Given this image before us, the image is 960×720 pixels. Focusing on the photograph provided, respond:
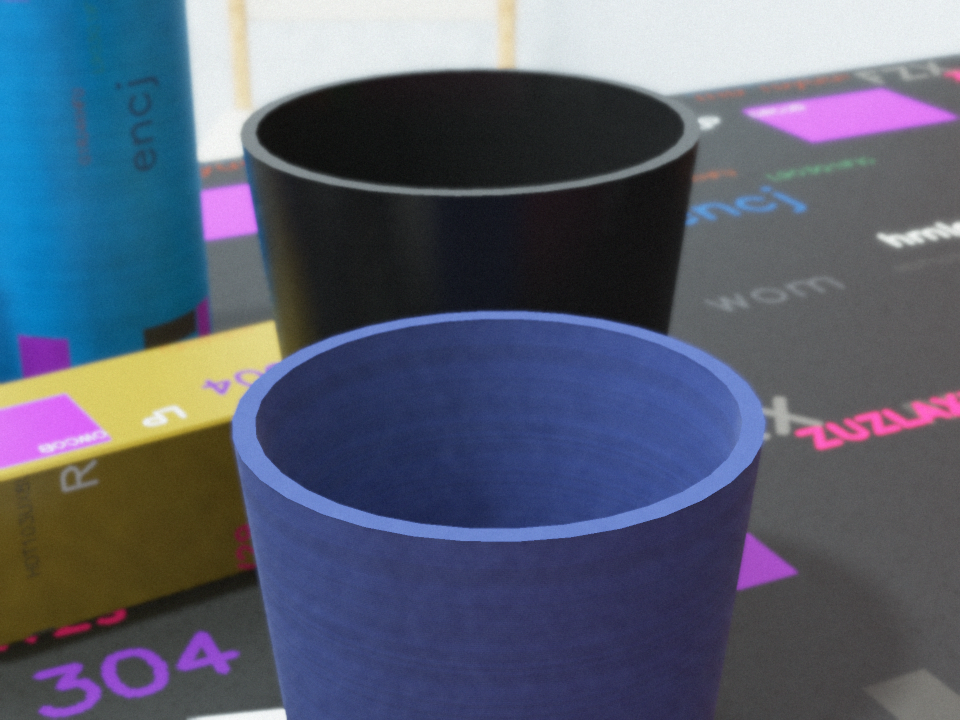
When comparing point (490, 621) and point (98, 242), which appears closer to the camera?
point (490, 621)

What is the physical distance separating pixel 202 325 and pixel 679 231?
203 millimetres

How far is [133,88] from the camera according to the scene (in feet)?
1.441

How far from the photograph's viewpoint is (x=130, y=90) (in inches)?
17.27

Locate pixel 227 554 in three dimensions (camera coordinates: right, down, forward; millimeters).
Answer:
(-56, 43, 387)

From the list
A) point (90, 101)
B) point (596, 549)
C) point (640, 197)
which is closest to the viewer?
point (596, 549)

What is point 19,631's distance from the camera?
1.199 ft

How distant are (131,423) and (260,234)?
7.6cm

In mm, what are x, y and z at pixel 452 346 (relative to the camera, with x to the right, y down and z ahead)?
(-4, -2, 259)

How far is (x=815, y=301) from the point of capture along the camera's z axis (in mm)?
538

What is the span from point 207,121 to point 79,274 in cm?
337.2

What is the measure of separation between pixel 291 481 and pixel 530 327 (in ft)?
0.194

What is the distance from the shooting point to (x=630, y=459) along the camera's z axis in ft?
0.844

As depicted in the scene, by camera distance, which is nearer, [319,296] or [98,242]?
[319,296]

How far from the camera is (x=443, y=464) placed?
10.40 inches

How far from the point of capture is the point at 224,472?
0.380 m

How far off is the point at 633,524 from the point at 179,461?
0.190 meters

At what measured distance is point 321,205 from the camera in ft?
0.963

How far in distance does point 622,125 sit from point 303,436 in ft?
0.419

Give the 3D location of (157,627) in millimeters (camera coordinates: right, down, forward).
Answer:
(-69, 57, 372)

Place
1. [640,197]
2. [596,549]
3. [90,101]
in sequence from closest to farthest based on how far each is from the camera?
1. [596,549]
2. [640,197]
3. [90,101]

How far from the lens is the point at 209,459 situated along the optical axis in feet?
1.235
